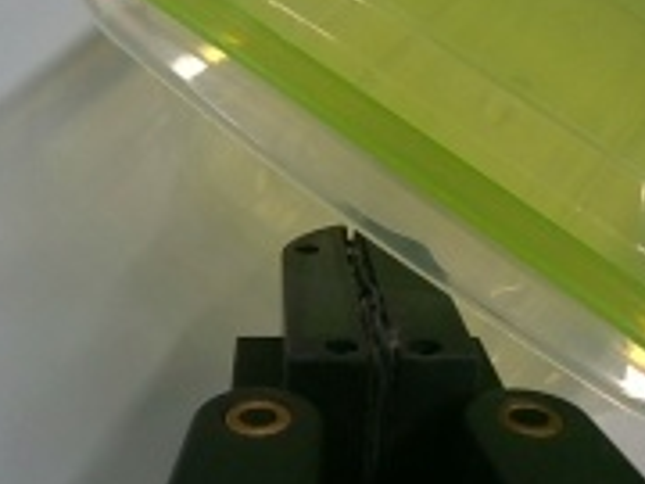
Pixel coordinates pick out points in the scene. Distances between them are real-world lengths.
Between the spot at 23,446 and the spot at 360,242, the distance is 6 centimeters.
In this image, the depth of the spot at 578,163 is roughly 16 centimeters.
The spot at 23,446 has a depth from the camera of 11 centimeters.
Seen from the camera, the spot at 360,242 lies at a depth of 11 centimeters.
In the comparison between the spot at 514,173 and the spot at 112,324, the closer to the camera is the spot at 112,324.
